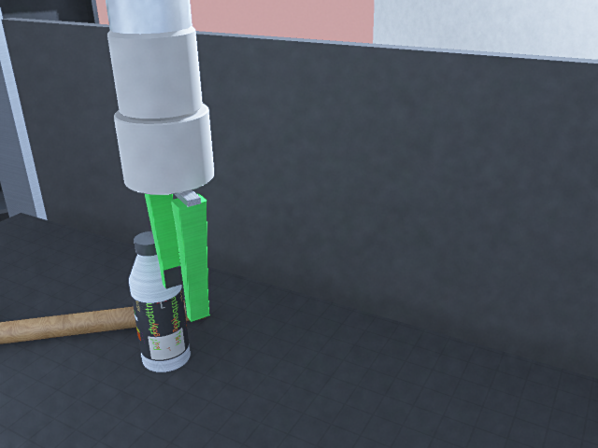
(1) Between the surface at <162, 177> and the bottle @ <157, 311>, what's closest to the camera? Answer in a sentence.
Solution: Of the surface at <162, 177> and the bottle @ <157, 311>, nearest the camera position is the surface at <162, 177>.
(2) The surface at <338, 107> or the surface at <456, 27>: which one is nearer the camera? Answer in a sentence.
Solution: Out of the surface at <338, 107> and the surface at <456, 27>, closest to the camera is the surface at <338, 107>.
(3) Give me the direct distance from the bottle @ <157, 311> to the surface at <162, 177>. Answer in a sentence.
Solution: Going straight from the bottle @ <157, 311> to the surface at <162, 177> covers 206 millimetres.
